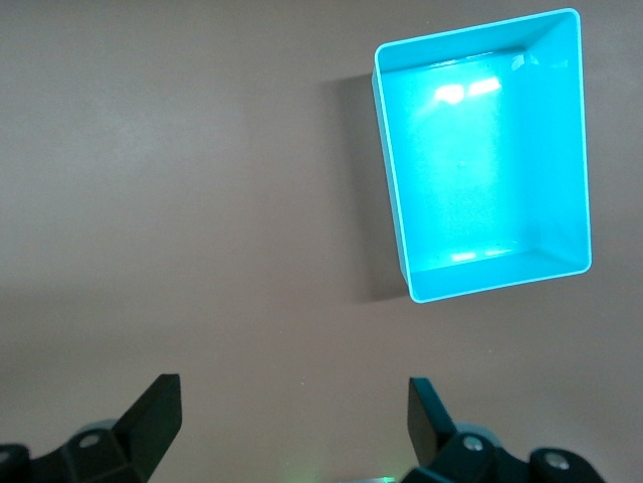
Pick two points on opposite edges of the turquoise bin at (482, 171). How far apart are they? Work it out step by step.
Physical size ≈ 33.0 cm
Edge pixels: (472, 27), (512, 285)
Size in pixels = √((512 - 472)² + (285 - 27)²) = 261 px
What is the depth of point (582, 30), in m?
0.547
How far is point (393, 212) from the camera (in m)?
0.581
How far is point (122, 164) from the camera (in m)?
0.571
